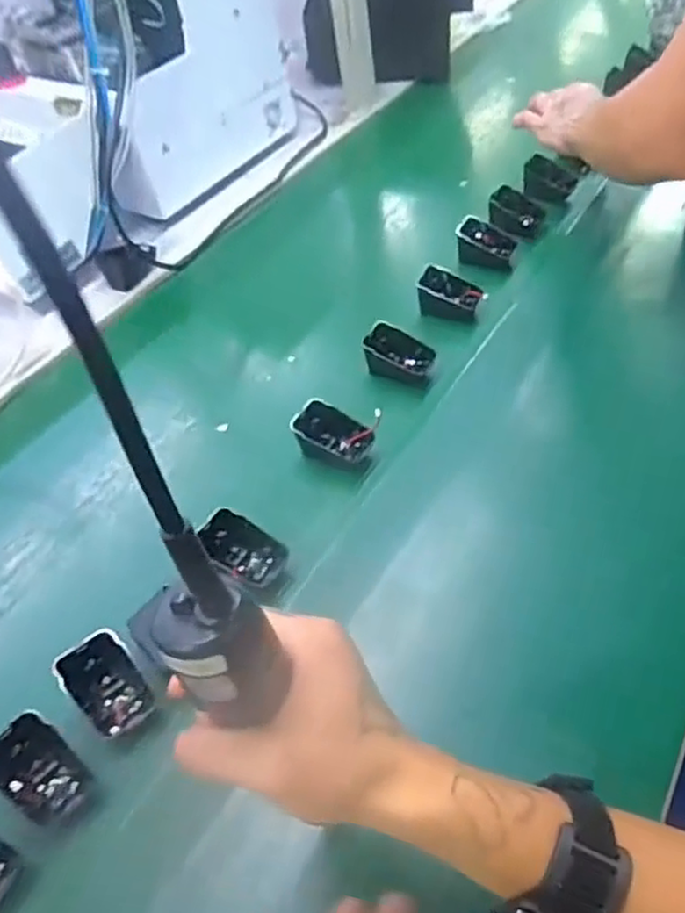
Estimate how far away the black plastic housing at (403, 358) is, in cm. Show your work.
Endpoints: (362, 344), (434, 365)
Actual span ≈ 7.5 cm
Apparent span = √((434 - 362)² + (365 - 344)²) = 75 px
Focal length ≈ 680 px
Depth = focal length · actual span / apparent span = 680 · 7.5 / 75 = 68.0 cm
